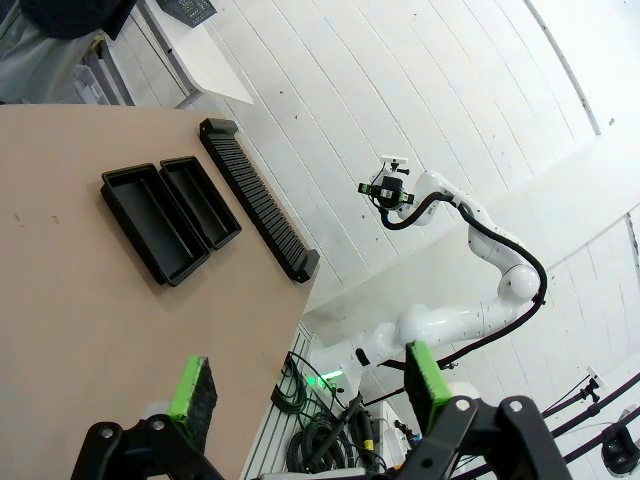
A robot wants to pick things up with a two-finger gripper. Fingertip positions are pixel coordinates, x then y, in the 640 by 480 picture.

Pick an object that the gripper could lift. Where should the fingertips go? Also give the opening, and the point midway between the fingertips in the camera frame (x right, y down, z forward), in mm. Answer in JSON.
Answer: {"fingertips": [[121, 165], [136, 191]], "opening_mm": 50, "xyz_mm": [-296, -104, 505]}

